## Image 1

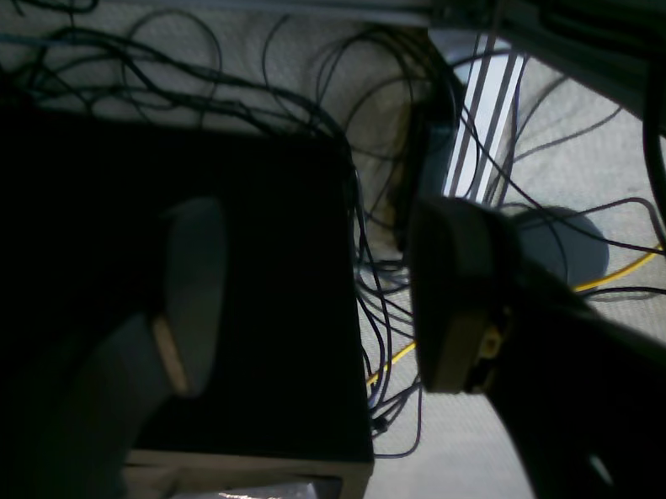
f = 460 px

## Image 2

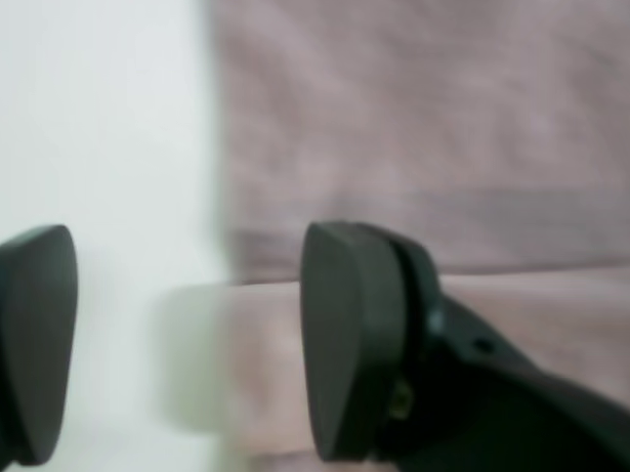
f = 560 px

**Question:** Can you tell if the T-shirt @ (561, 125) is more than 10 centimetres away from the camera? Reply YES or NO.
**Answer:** YES

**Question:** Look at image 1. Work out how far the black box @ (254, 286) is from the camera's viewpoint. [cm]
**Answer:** approx. 35.1 centimetres

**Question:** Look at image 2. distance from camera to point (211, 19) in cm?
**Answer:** approx. 19.6 centimetres

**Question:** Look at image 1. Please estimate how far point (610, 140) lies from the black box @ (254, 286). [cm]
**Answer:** approx. 61.8 centimetres

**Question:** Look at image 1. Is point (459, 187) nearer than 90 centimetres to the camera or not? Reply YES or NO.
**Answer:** YES

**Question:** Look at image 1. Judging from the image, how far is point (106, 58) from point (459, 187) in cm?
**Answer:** approx. 50.9 centimetres

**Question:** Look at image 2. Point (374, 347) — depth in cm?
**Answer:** approx. 8.0 centimetres

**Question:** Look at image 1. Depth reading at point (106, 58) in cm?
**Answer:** approx. 60.8 centimetres

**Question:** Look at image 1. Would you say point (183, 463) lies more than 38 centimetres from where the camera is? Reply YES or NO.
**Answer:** NO

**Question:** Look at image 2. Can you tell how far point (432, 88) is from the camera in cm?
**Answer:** approx. 18.6 centimetres

